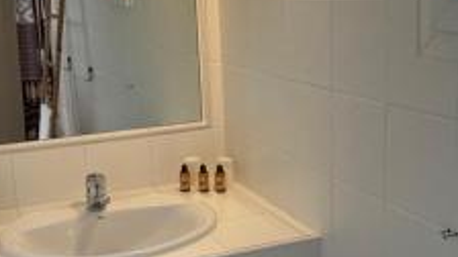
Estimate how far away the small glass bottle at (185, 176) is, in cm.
220.7
